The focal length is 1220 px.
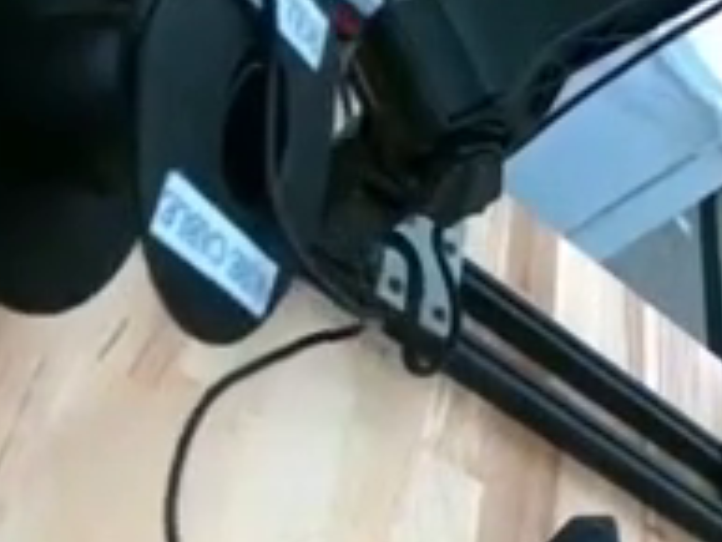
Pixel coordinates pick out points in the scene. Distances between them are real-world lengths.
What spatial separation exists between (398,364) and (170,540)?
0.186 m

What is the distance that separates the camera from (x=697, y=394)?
32.85 inches

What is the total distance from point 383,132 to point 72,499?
21.7 cm

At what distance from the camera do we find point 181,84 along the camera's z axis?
17.4cm

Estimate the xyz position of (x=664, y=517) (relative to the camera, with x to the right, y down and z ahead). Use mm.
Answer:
(189, 153, 726)

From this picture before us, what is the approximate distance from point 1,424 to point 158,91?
0.351 metres

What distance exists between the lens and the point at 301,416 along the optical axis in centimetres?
58.9

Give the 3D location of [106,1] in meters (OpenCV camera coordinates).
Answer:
(-0.037, -0.040, 0.196)

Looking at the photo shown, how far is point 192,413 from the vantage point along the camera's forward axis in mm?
551

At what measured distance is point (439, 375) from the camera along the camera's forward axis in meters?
0.668

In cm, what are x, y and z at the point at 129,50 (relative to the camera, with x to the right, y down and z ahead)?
(-2.9, -2.8, 16.6)

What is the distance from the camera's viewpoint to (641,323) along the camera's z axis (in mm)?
839

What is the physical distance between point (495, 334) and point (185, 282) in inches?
21.49

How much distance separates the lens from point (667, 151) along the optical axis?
179.7 cm

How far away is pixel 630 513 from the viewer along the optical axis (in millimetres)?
707

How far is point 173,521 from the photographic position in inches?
20.21

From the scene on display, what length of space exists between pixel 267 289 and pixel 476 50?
1.224 ft

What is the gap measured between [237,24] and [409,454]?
0.456m
